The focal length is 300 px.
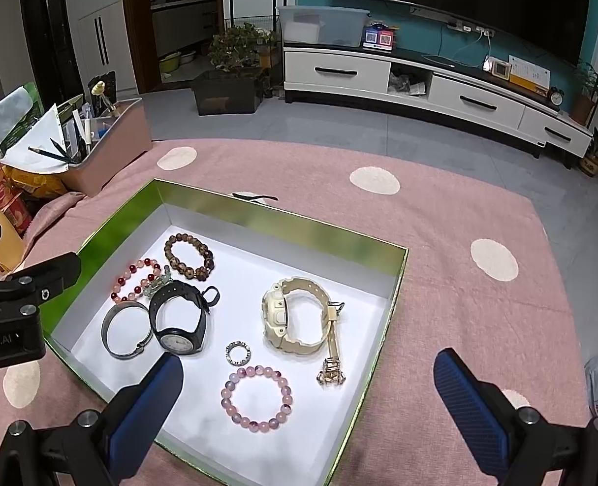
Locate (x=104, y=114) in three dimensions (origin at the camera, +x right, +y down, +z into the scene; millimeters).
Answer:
(-362, -245, 443)

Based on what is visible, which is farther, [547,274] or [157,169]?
[157,169]

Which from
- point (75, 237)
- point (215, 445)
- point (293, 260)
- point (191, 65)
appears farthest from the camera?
point (191, 65)

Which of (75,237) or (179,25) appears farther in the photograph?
(179,25)

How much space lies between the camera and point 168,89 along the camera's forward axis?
221.0 cm

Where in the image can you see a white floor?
[495,131]

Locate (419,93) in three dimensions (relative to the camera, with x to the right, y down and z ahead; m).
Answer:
(0.691, -0.891, 1.521)

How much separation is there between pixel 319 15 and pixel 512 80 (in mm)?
1247

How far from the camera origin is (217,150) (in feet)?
1.580

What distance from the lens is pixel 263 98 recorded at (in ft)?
5.926

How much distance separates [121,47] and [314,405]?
289.8 centimetres

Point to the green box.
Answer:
[366,366]

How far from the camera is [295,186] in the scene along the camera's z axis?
40.9 cm

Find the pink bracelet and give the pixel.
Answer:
(257, 400)

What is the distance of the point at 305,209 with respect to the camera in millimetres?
378

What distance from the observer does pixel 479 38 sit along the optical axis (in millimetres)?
1309

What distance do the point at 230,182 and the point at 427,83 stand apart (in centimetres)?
156.2

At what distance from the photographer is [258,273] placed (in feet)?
0.999

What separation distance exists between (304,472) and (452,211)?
0.358 meters

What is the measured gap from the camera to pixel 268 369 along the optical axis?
0.760 feet
